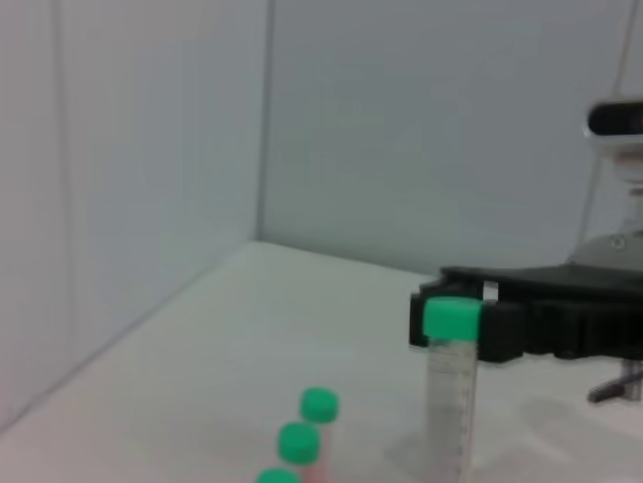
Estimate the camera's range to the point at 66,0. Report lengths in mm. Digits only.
480
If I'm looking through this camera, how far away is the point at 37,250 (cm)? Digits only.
50.1
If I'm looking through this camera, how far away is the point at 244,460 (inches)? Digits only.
20.1
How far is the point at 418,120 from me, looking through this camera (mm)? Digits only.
814
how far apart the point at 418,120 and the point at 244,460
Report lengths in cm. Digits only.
45.6
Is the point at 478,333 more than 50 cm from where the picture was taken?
no
